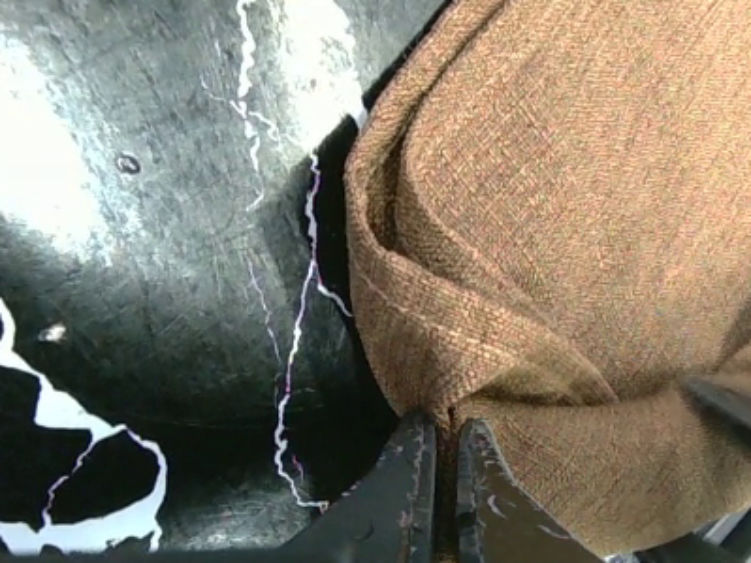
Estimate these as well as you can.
**How far are the pincers' tips from the cloth near (x=633, y=179)?**
80 mm

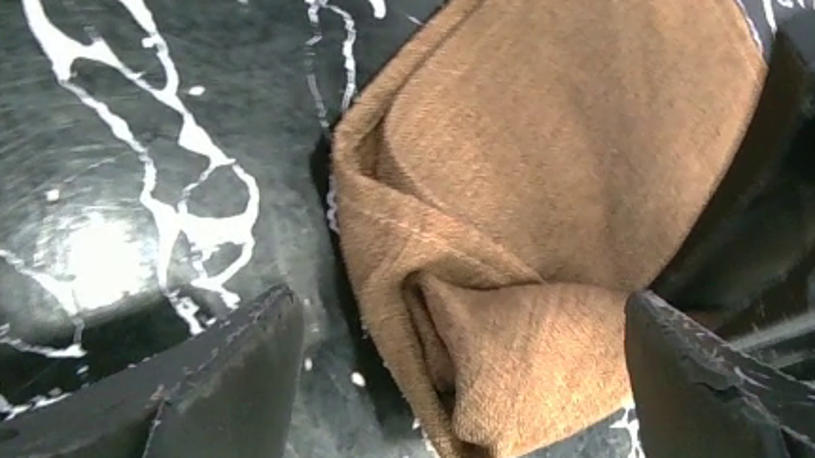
**How far are the pincers' tips from the cloth near (x=532, y=158)?**
101 mm

